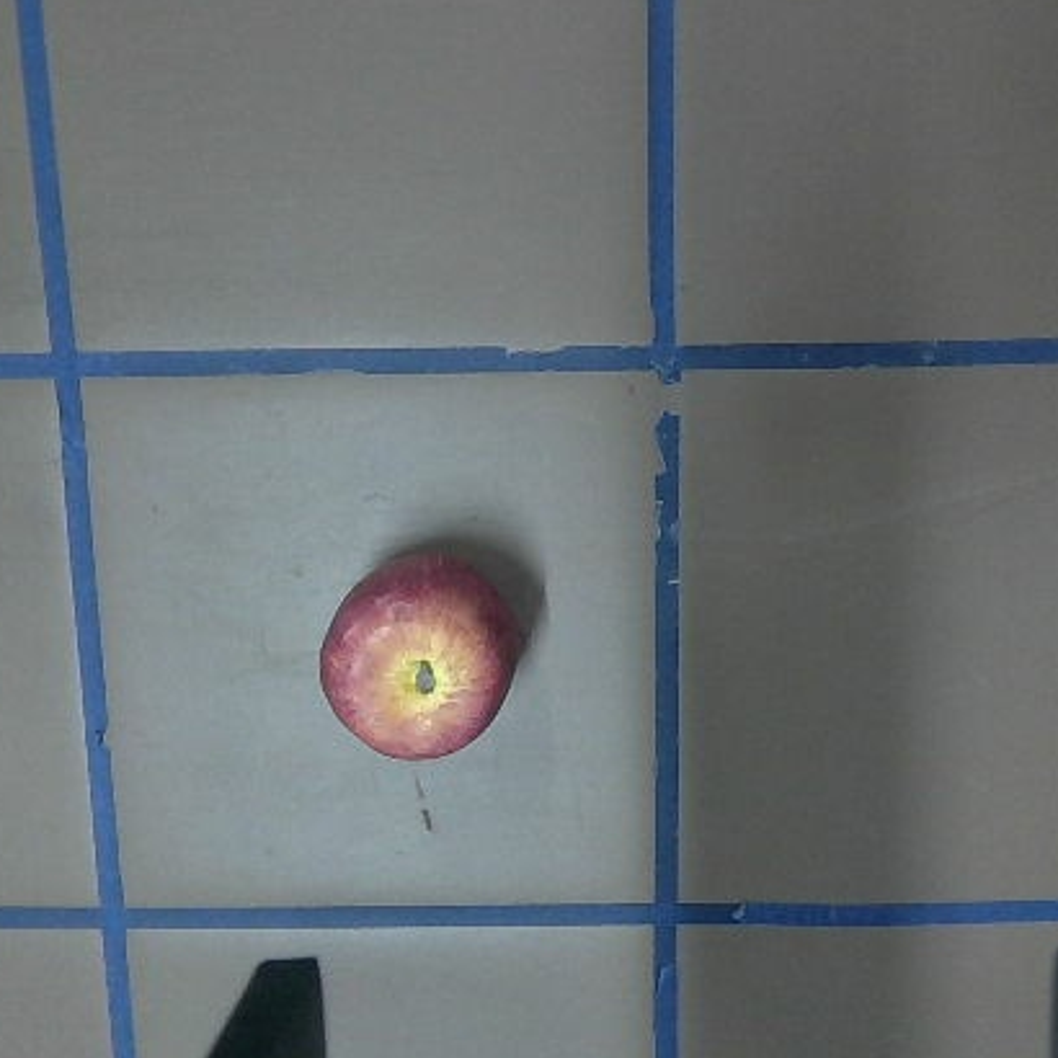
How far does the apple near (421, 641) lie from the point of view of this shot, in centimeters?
The depth is 43 centimeters.
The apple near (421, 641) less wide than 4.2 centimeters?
no
